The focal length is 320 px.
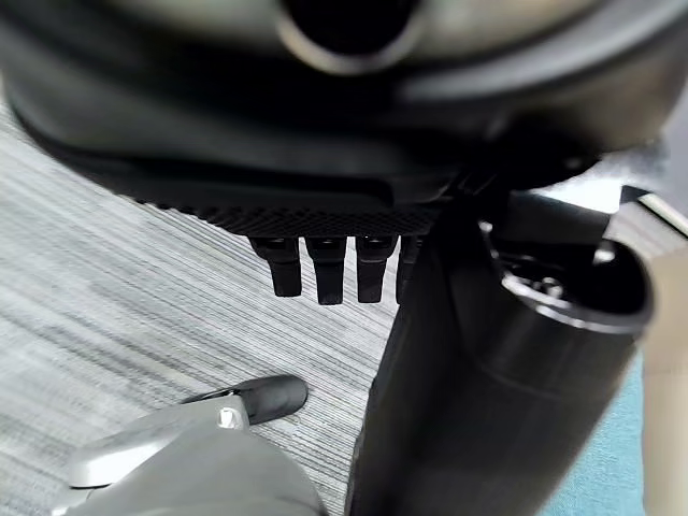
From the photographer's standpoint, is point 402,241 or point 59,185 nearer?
point 402,241

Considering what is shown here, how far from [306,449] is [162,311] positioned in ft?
1.096

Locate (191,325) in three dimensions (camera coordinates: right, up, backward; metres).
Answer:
(-0.281, -0.091, -0.545)

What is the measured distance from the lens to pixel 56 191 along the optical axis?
53.8 centimetres

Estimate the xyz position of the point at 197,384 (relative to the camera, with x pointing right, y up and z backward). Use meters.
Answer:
(-0.263, -0.184, -0.528)

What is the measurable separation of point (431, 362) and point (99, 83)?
0.228ft

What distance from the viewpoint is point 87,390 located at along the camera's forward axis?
1.607 feet

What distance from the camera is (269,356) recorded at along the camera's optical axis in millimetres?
567

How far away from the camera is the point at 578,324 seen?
4.9 cm

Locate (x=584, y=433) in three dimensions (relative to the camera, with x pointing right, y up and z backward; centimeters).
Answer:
(4.3, -3.1, -6.2)

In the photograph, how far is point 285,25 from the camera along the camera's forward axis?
1.55 inches

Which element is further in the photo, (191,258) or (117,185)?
(191,258)

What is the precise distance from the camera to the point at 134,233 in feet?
1.819

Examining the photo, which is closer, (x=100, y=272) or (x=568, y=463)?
(x=568, y=463)

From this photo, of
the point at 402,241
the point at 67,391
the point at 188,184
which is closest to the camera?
the point at 188,184

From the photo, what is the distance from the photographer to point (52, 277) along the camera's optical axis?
20.01 inches

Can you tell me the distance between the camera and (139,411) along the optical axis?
0.502 m

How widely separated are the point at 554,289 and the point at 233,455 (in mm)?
167

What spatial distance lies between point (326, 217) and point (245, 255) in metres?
0.558

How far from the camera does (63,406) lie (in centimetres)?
47.8

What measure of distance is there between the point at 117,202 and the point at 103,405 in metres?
0.330

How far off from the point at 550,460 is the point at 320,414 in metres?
0.560

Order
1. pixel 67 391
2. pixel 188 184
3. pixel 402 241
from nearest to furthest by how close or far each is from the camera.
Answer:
pixel 188 184 → pixel 402 241 → pixel 67 391
